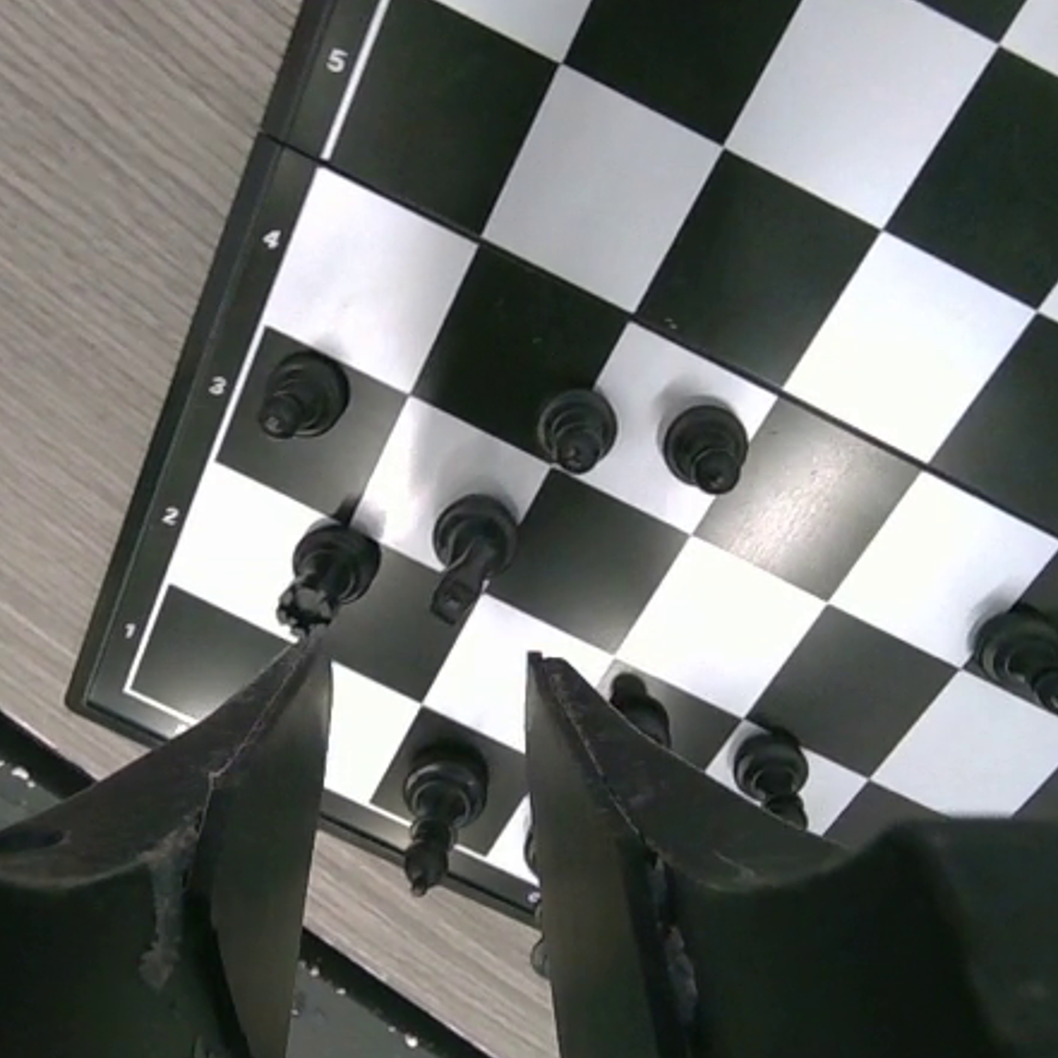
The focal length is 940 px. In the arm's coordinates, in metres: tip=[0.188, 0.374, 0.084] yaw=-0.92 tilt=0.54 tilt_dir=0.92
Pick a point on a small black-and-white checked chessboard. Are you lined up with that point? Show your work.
Small black-and-white checked chessboard: at (881, 219)
Where the gripper would land: (443, 617)
Gap right in the image ≈ 0.072 m
Gap up in the image ≈ 0.068 m
Image right, in the arm's axes = (cos(yaw), sin(yaw)) = (cos(-0.92), sin(-0.92)) = (0.606, -0.796)
Image up, in the arm's axes = (-sin(yaw), cos(yaw)) = (0.796, 0.606)
Move = gap right × image right + gap up × image up = 0.072 × (0.606, -0.796) + 0.068 × (0.796, 0.606) = (0.098, -0.016) m
Target = tip + move = (0.188, 0.374) + (0.098, -0.016) = (0.286, 0.358) m
Length of the move = √(0.098² + (-0.016)²) = 0.099 m
Lined up (within 0.02 m)? 0.099 ≥ 0.02, so no
